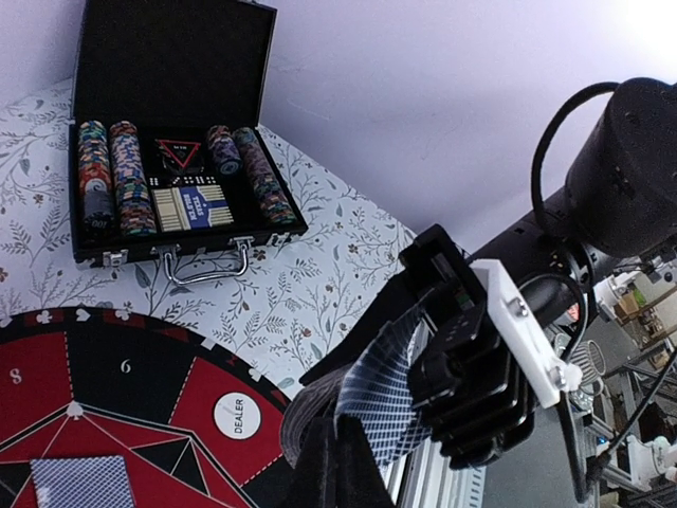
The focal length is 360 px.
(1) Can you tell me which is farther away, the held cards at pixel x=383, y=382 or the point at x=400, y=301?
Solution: The point at x=400, y=301
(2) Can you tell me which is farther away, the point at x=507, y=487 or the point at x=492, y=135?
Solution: The point at x=492, y=135
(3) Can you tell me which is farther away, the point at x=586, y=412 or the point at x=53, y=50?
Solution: The point at x=586, y=412
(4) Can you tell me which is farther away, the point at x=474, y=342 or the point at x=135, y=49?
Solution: The point at x=135, y=49
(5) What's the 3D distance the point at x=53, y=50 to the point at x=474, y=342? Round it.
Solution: About 62cm
